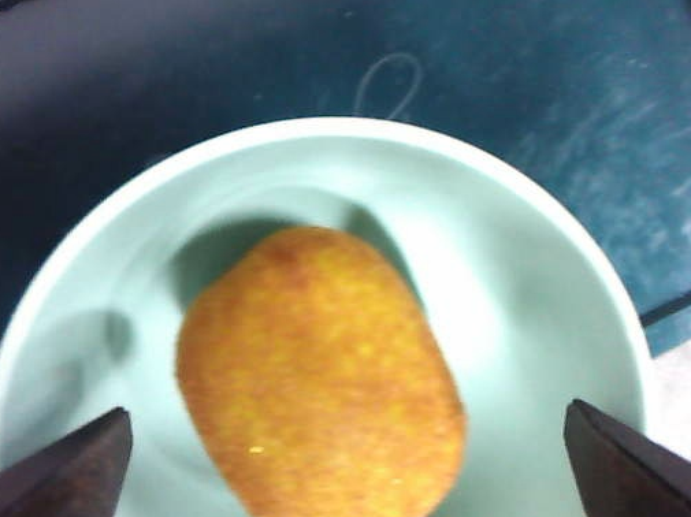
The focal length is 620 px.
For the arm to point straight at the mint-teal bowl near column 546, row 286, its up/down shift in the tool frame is 2 cm up.
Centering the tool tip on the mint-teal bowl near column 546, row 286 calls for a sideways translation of 4 cm right.
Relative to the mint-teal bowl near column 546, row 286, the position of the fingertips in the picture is lower.
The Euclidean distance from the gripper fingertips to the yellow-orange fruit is 1 cm.
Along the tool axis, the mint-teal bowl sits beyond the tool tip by 2 cm.
